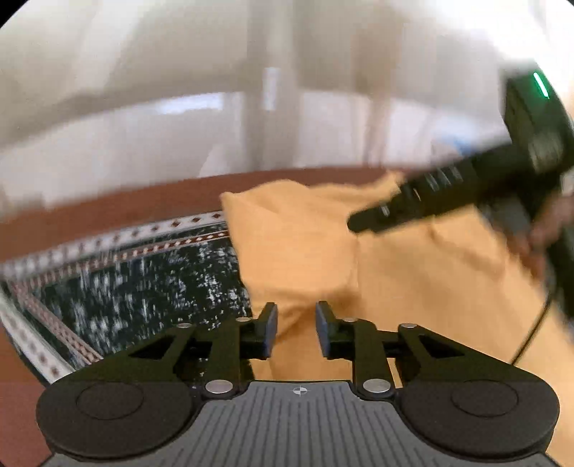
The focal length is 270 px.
Query: Which sits further from the lens, the spot at (382, 124) or the dark patterned cloth at pixel (144, 284)?
Result: the spot at (382, 124)
Query: Which sits further from the lens, the spot at (323, 196) or the spot at (414, 270)?
Result: the spot at (323, 196)
Query: Which sits further from the lens, the spot at (450, 304) or the spot at (134, 130)?
Result: the spot at (134, 130)
